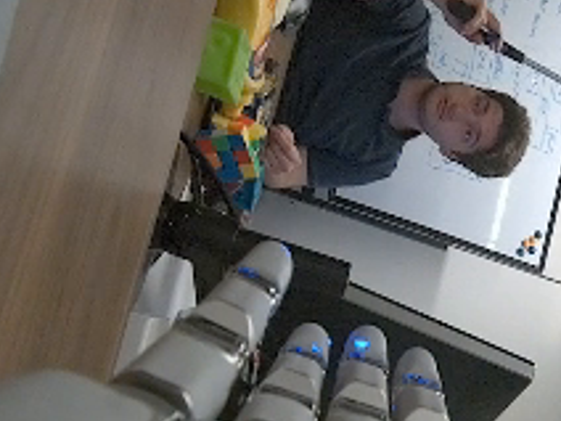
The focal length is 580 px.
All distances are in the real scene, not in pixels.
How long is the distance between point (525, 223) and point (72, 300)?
6.061ft

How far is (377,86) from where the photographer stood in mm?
1420

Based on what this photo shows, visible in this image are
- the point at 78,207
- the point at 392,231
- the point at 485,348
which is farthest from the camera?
the point at 392,231

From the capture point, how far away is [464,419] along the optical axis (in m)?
0.827

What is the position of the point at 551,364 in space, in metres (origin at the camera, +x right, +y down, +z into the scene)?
(1.074, 0.557, 2.145)

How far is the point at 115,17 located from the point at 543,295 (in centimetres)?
215.6

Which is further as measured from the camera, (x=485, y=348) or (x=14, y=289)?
(x=485, y=348)

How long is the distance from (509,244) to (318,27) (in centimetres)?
99.8

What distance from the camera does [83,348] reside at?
0.439 m

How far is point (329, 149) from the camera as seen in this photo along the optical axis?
1464 millimetres

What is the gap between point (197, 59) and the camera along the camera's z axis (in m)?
0.536

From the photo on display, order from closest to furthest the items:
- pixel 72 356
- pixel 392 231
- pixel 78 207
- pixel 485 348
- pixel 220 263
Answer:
pixel 78 207 → pixel 72 356 → pixel 220 263 → pixel 485 348 → pixel 392 231

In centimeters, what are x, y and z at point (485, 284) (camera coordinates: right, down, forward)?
(79.2, 25.4, 220.1)

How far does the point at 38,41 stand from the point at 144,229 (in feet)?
0.689

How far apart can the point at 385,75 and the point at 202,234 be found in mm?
942

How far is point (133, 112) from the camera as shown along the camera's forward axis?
0.434 meters

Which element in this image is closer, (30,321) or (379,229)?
(30,321)

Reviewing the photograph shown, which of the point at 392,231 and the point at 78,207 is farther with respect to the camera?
the point at 392,231

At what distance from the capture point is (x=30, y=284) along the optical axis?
0.351 m

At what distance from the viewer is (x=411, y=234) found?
6.532ft

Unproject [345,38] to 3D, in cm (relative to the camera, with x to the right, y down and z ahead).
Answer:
(15.9, -34.9, 141.0)

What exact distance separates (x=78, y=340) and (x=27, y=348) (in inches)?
2.57

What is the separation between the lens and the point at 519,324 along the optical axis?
7.125ft
